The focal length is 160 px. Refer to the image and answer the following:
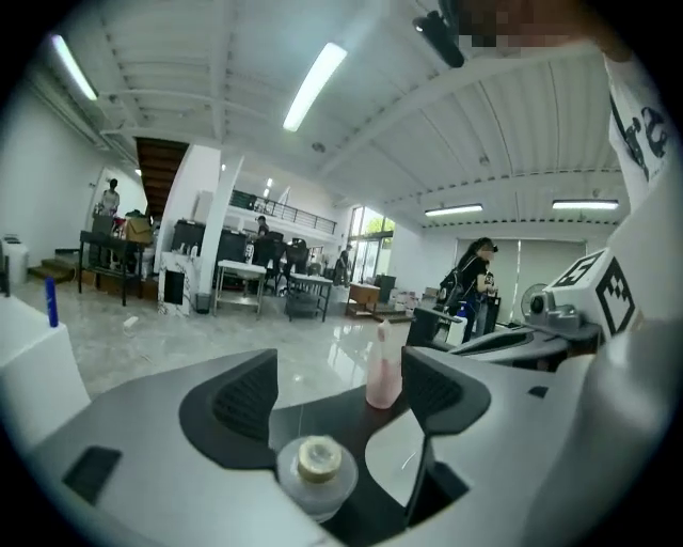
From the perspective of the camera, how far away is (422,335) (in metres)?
0.319

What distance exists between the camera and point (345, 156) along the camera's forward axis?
2337 millimetres

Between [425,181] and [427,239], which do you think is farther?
[427,239]

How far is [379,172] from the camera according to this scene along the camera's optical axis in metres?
2.894

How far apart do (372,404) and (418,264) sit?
5593 millimetres

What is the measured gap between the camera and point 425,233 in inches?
202.34

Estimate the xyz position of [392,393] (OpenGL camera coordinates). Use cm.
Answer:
(9.8, -23.8, -26.1)

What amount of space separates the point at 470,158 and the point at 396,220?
2.742 meters

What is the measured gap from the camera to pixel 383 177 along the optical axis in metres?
3.050

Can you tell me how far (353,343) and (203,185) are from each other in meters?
4.758

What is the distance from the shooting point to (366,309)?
13.771 ft

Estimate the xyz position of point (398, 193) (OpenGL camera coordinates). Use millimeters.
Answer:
(1363, 1843, -3537)

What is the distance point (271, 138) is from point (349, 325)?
3913mm

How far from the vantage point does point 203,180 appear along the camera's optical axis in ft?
9.108

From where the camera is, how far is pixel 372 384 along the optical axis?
0.276 meters

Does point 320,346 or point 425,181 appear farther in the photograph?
point 425,181

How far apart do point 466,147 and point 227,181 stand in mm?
3825

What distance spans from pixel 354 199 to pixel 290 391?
3.909m

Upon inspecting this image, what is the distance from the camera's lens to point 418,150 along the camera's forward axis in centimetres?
202.6

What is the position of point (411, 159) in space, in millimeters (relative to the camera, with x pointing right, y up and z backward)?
(1181, 1883, -2296)

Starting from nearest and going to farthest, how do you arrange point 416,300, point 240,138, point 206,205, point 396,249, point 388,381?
point 388,381, point 240,138, point 206,205, point 416,300, point 396,249

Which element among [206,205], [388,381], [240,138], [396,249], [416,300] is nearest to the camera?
[388,381]

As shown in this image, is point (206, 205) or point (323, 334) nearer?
point (323, 334)
